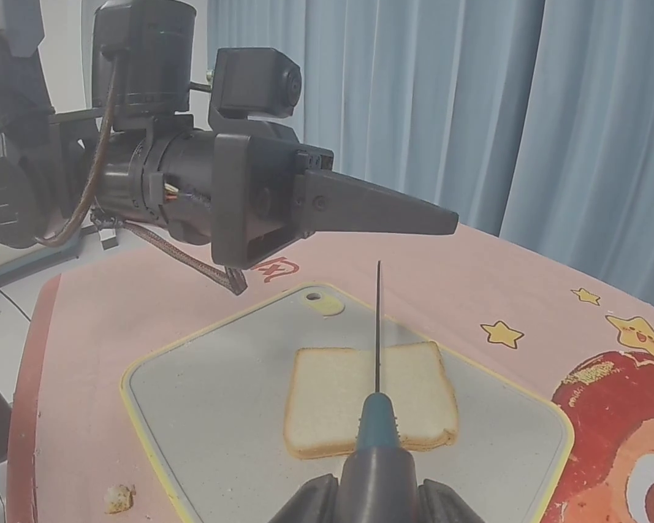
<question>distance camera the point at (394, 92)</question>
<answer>I'd estimate 1.170 m.</answer>
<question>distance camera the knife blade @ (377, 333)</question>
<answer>I'd estimate 0.239 m.</answer>
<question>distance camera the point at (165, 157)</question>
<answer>I'd estimate 0.150 m.</answer>
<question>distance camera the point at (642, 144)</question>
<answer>I'd estimate 0.546 m.</answer>
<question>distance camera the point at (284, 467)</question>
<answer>I'd estimate 0.142 m.</answer>
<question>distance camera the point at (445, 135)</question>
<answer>I'd estimate 0.969 m.</answer>
